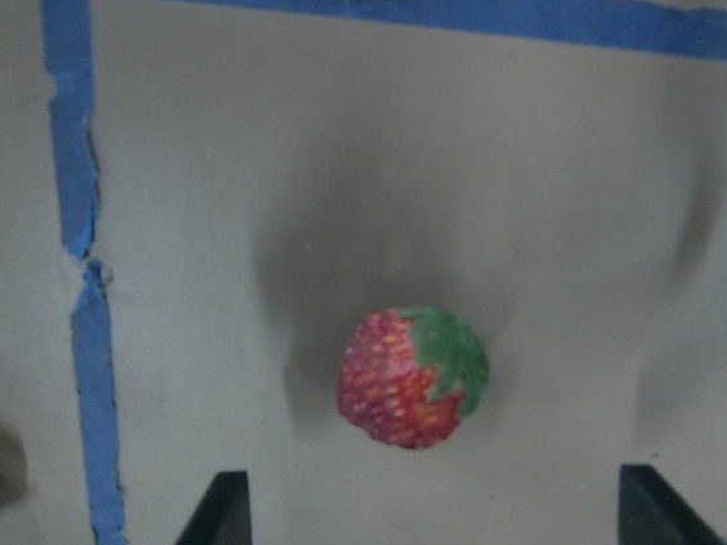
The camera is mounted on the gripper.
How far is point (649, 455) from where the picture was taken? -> 16.6 cm
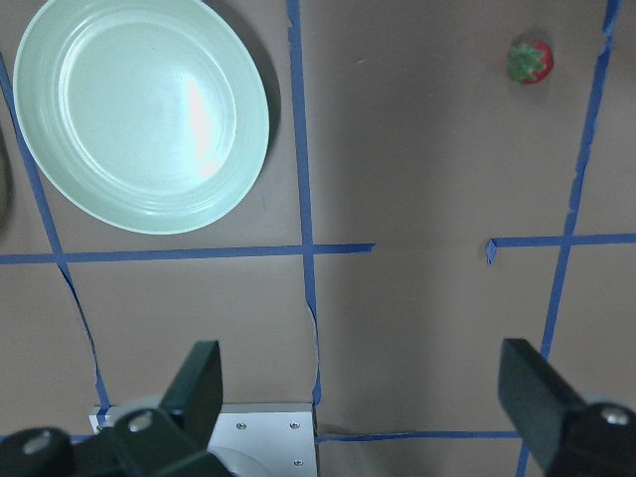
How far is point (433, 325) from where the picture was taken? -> 46.8 cm
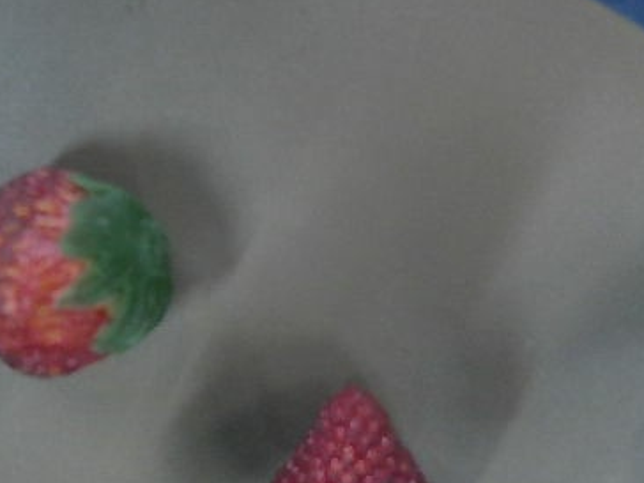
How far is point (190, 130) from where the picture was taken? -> 13.4 cm
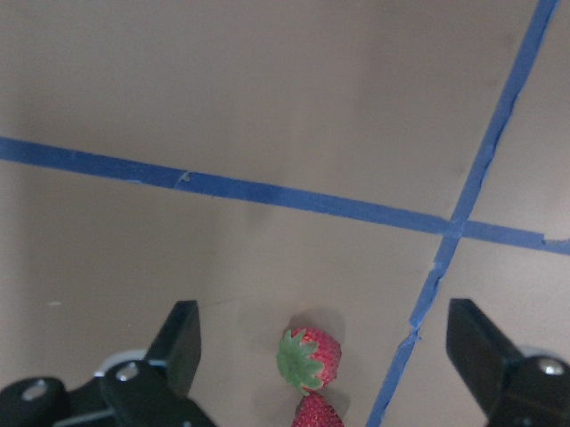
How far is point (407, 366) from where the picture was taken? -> 24.7 cm
